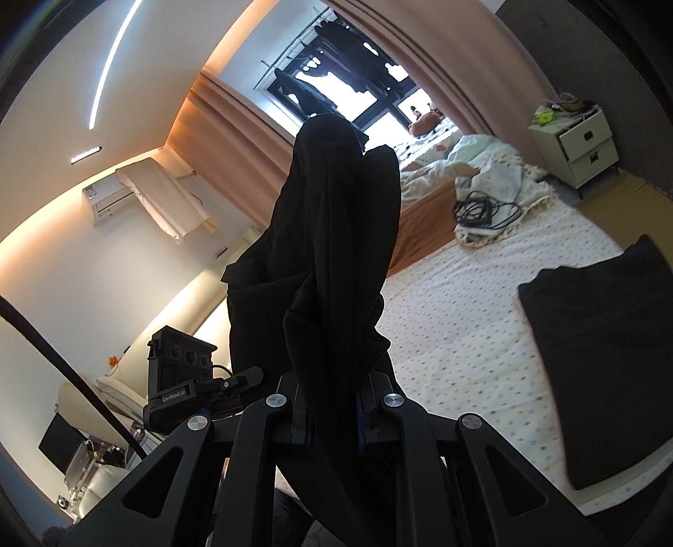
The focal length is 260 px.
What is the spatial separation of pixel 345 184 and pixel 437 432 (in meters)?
0.09

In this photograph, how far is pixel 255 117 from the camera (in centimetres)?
164.5

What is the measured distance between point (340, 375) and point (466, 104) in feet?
5.66

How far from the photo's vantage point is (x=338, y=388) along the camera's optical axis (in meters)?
0.09

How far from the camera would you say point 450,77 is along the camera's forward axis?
1.12 m

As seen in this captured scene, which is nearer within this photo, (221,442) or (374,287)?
(221,442)

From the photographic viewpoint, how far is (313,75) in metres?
1.77

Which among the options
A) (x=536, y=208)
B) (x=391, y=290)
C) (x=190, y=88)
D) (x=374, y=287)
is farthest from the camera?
(x=190, y=88)

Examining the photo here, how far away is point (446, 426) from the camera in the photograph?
7.1 cm

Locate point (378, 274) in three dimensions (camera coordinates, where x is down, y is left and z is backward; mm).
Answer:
(-4, -16, -97)

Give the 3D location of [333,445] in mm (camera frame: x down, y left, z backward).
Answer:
(55, 1, -81)

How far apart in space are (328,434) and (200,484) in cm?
4.6

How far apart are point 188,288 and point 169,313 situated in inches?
9.89

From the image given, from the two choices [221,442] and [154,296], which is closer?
[221,442]

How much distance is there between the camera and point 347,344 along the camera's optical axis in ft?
0.30

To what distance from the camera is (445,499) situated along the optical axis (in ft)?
0.13

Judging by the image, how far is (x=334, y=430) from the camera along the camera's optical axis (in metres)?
0.08

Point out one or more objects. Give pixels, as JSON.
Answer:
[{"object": "window", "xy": [358, 84]}]
